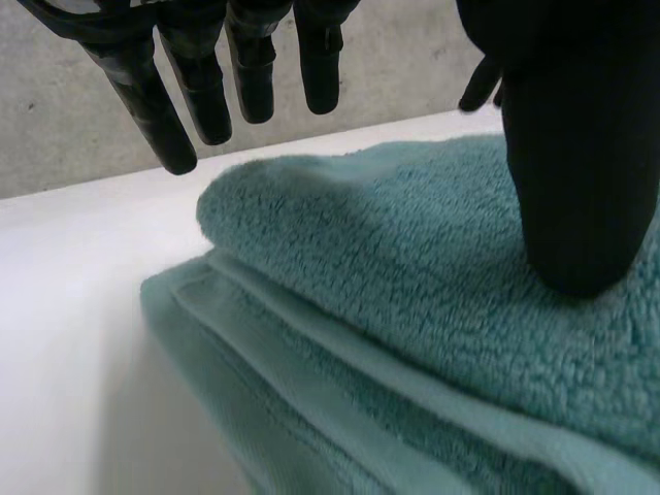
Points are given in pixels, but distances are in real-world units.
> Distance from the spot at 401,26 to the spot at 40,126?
54.5 cm.
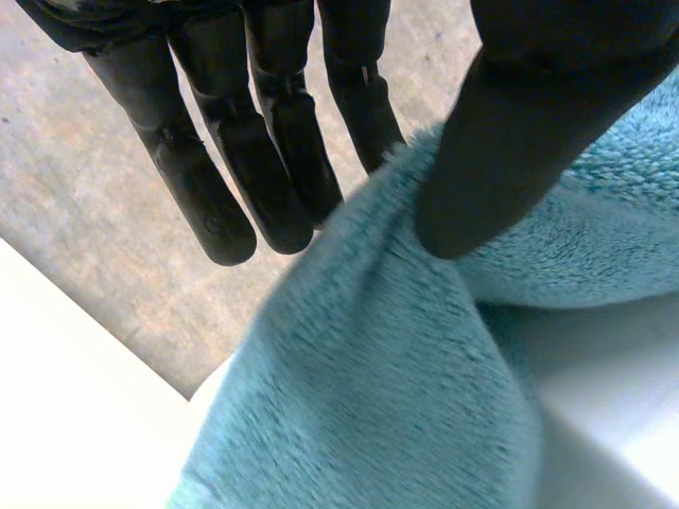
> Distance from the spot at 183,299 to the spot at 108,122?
28.2 cm.
